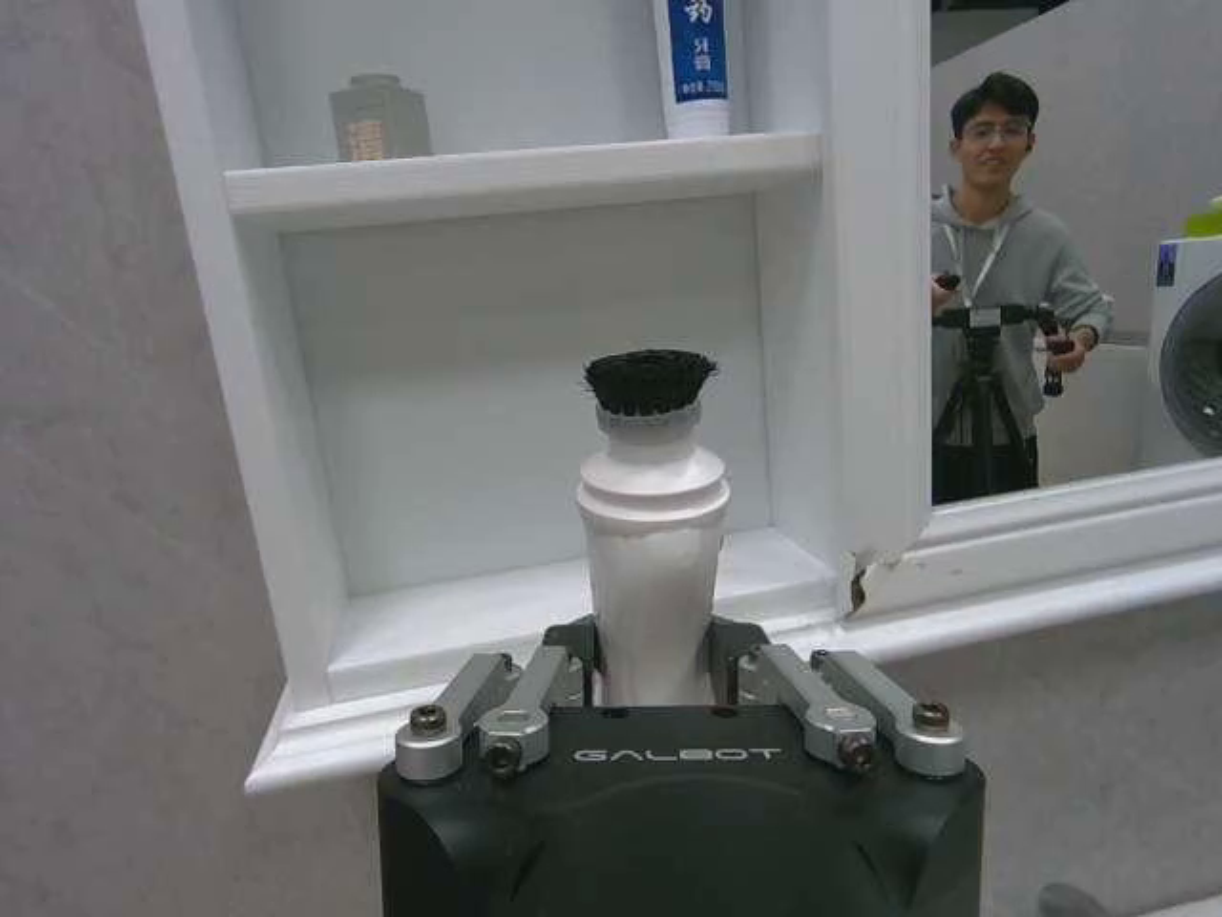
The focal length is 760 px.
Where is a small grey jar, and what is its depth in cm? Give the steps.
Pixel: (379, 115)
Opposite edges: (334, 123), (425, 111)
Size in the image = √((425 - 334)² + (123 - 111)²) = 92 px
Actual size ≈ 4.2 cm
Distance from the camera = focal length · actual size / size in the image = 760 · 4.2 / 92 = 34.7 cm
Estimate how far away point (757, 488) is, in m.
0.476
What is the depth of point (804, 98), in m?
0.351
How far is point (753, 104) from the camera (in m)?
0.396
